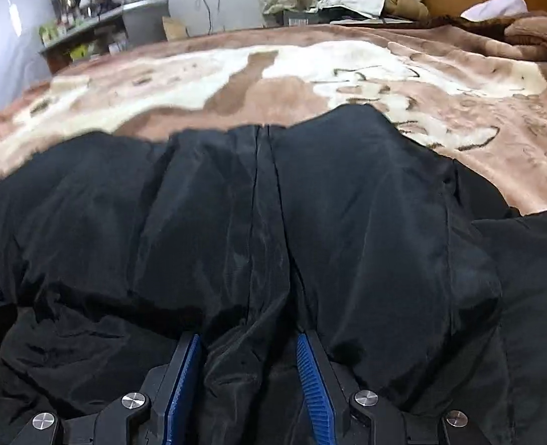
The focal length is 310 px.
measured depth of the spot at pixel (445,163) (centimeters): 15.7
depth reading for the spot at pixel (275,180) (centimeters): 14.3
the spot at pixel (68,36) camera distance (centimeters): 128.2
camera proximity the spot at pixel (183,90) vs the spot at pixel (42,112): spot at pixel (183,90)
the spot at pixel (280,195) vs the spot at pixel (269,12) closest: spot at pixel (280,195)
